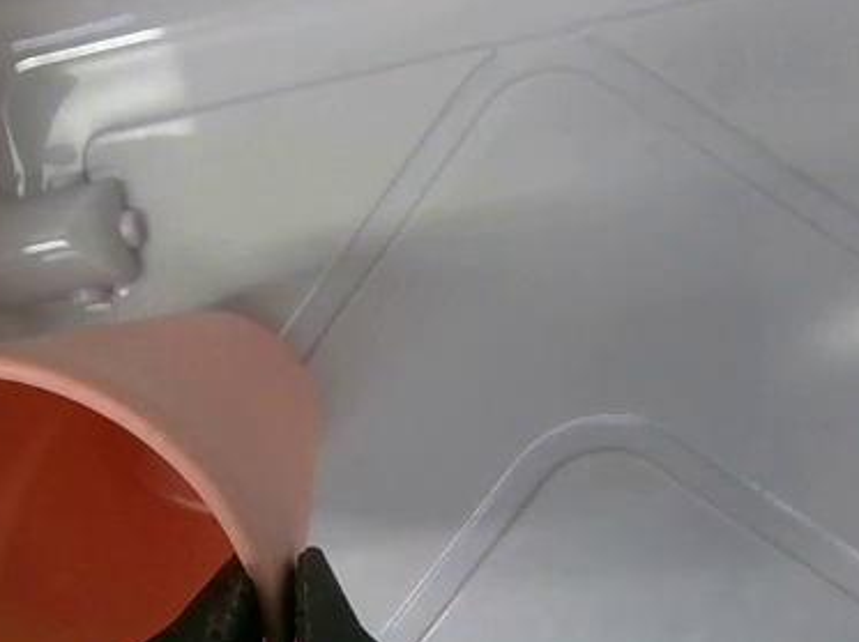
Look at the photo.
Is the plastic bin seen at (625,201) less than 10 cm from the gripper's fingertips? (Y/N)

N

